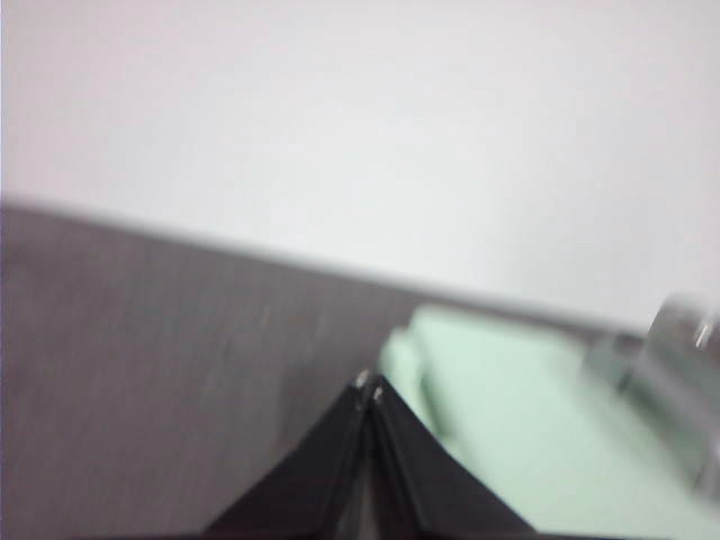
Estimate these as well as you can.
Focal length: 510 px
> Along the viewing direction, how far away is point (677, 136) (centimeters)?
74 cm
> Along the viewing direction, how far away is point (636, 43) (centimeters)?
68 cm
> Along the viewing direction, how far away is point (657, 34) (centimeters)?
68 cm
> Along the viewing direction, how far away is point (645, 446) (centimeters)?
31 cm
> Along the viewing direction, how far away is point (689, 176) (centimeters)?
77 cm
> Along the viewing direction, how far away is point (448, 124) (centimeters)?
69 cm
